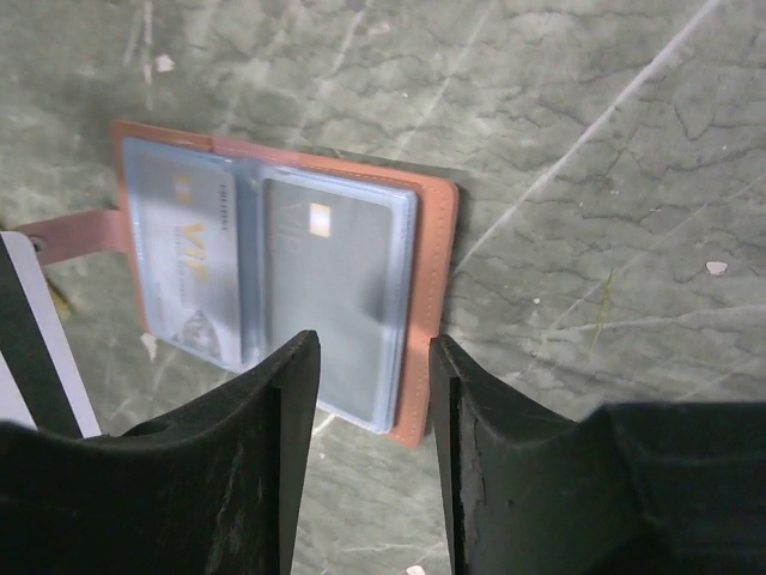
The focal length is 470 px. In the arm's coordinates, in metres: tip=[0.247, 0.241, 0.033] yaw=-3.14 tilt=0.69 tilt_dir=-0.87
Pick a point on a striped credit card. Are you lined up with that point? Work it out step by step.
Striped credit card: at (43, 395)
Where the gripper would land if it went straight down: (405, 317)
Gap right in the image ≈ -0.091 m
Gap up in the image ≈ -0.018 m
Image right, in the arm's axes = (cos(yaw), sin(yaw)) = (cos(-3.14), sin(-3.14)) = (-1.000, -0.002)
Image up, in the arm's axes = (-sin(yaw), cos(yaw)) = (0.002, -1.000)
Move = gap right · image right + gap up · image up = -0.091 · (-1.000, -0.002) + (-0.018) · (0.002, -1.000) = (0.091, 0.018) m
Target = tip + move = (0.247, 0.241) + (0.091, 0.018) = (0.338, 0.259) m
Distance to move = √(0.091² + 0.018²) = 0.093 m
Lined up (within 0.02 m)? 0.093 ≥ 0.02, so no
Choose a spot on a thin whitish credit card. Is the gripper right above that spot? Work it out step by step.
Thin whitish credit card: at (182, 191)
Where the gripper would land if it went straight down: (405, 317)
Gap right in the image ≈ -0.099 m
Gap up in the image ≈ 0.035 m
Image right, in the arm's axes = (cos(yaw), sin(yaw)) = (cos(-3.14), sin(-3.14)) = (-1.000, -0.002)
Image up, in the arm's axes = (-sin(yaw), cos(yaw)) = (0.002, -1.000)
Move = gap right · image right + gap up · image up = -0.099 · (-1.000, -0.002) + 0.035 · (0.002, -1.000) = (0.099, -0.035) m
Target = tip + move = (0.247, 0.241) + (0.099, -0.035) = (0.346, 0.206) m
Distance to move = √(0.099² + (-0.035)²) = 0.105 m
Lined up (within 0.02 m)? 0.105 ≥ 0.02, so no
